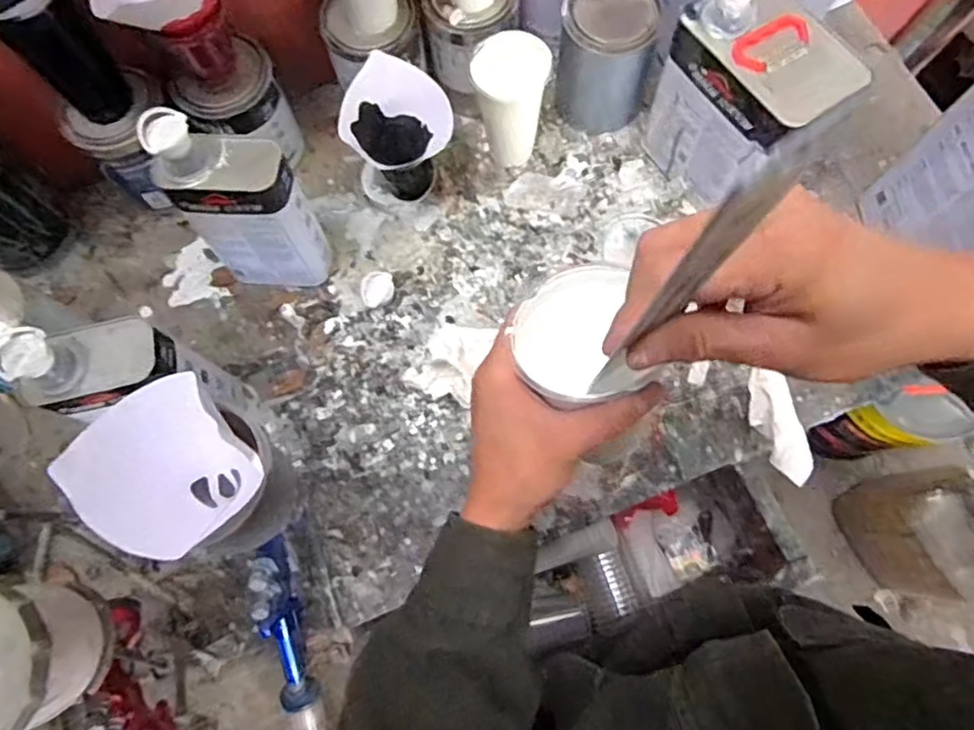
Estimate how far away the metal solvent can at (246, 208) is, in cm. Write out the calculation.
Opposite edges: (167, 107), (317, 287)
Real size ~ 23.5 cm
Size in the image = sqrt((317 - 167)**2 + (287 - 107)**2) = 234 px
Focal length ~ 620 px
Depth = focal length * real size / size in the image = 620 * 23.5 / 234 = 62.3 cm
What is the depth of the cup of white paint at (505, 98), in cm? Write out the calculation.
Opposite edges: (530, 33), (500, 166)
Real size ~ 15.6 cm
Size in the image = sqrt((530 - 500)**2 + (166 - 33)**2) = 136 px
Depth = focal length * real size / size in the image = 620 * 15.6 / 136 = 71.1 cm
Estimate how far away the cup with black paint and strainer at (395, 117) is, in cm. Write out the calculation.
Opposite edges: (440, 85), (387, 190)
Real size ~ 13.3 cm
Size in the image = sqrt((440 - 387)**2 + (190 - 85)**2) = 118 px
Depth = focal length * real size / size in the image = 620 * 13.3 / 118 = 69.9 cm
